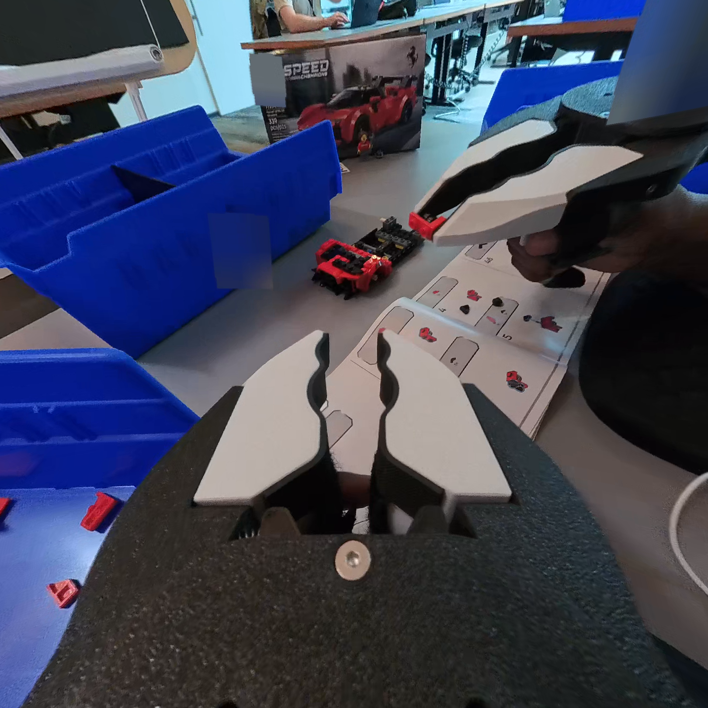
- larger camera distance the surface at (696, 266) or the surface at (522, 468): The surface at (696, 266)
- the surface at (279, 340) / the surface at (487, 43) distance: 5.614 metres
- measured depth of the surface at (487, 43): 3.803 metres
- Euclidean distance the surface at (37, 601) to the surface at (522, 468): 0.220 metres
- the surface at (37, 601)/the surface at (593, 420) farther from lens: The surface at (593, 420)
